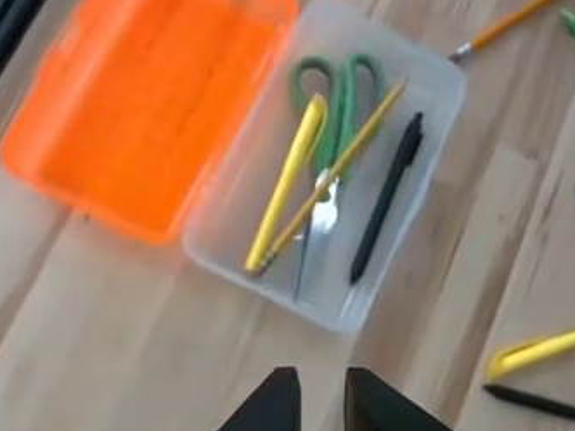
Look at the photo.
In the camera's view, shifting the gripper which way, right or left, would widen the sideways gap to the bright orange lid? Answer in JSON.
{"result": "right"}
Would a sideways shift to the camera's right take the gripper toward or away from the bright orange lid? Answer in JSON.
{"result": "away from"}
